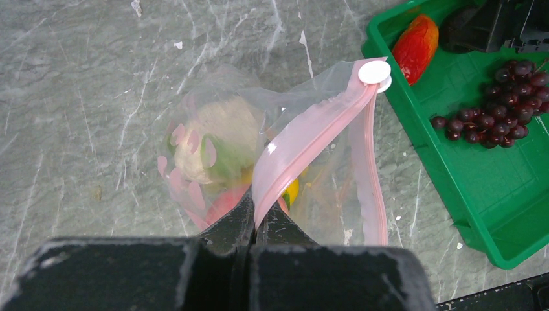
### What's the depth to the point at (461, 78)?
About 17.1 in.

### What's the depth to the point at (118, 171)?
About 14.3 in.

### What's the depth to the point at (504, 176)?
About 17.1 in.

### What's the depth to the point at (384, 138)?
About 16.3 in.

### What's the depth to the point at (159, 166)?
About 14.6 in.

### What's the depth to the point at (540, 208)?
About 16.5 in.

